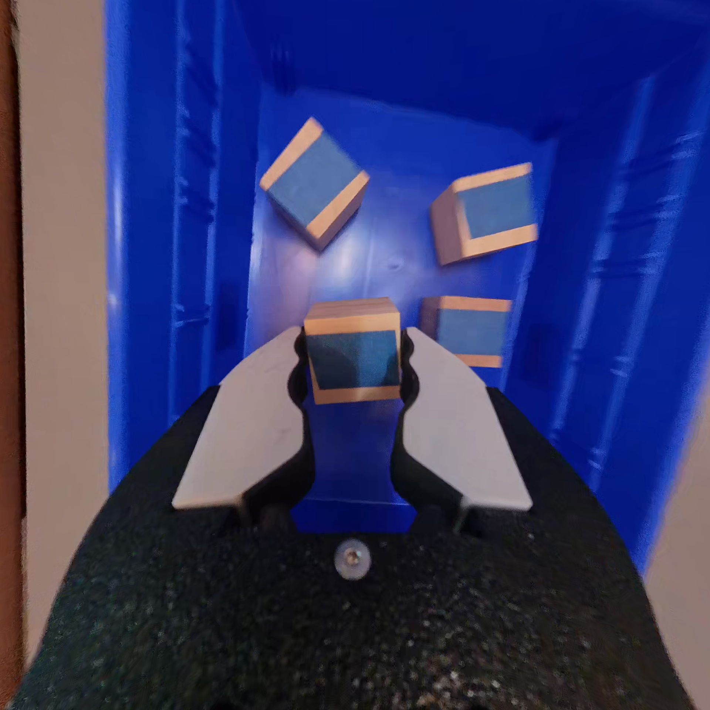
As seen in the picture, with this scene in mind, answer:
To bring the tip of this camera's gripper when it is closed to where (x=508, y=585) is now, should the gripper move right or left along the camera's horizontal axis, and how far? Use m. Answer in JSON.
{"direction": "right", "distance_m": 0.024}

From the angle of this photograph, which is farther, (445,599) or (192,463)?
(192,463)

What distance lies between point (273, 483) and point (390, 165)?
192mm

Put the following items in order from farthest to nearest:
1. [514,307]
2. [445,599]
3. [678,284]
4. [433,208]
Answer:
[514,307] > [433,208] > [678,284] > [445,599]

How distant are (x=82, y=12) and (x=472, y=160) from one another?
0.231m

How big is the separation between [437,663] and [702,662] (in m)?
0.469

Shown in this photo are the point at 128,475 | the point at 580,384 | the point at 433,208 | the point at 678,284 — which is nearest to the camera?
the point at 128,475

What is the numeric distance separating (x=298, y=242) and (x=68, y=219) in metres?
0.136

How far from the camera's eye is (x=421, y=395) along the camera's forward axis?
0.287 feet

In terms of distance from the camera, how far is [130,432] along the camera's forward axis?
0.104 meters

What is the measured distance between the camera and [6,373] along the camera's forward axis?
190 millimetres

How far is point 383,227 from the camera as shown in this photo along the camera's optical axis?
0.191m

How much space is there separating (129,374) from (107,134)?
70mm

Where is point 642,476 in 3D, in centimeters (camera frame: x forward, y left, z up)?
(12.8, -12.3, -5.2)

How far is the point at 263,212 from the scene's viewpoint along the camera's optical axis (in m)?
0.183

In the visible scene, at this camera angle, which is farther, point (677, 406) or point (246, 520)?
point (677, 406)

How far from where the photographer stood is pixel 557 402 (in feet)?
0.556

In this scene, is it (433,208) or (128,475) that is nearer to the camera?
(128,475)

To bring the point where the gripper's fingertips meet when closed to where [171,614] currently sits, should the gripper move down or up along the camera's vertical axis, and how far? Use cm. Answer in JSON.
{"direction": "down", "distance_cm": 4.8}

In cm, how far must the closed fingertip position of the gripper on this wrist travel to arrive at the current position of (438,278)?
8.9

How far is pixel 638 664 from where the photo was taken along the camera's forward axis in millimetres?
42

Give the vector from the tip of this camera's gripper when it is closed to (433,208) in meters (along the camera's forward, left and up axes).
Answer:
(0.040, -0.049, 0.080)

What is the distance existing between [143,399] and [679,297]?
21.1 centimetres

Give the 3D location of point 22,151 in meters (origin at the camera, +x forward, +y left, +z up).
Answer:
(0.170, 0.189, 0.116)

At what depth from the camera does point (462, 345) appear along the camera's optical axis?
0.169m

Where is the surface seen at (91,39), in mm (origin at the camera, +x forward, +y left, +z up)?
(163, 145, 173)

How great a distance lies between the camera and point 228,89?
0.134m
